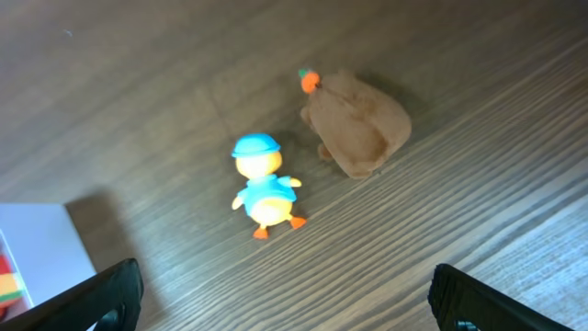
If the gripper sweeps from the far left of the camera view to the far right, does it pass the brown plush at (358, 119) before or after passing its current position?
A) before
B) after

B)

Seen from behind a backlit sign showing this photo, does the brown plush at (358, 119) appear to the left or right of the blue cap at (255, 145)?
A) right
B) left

B)

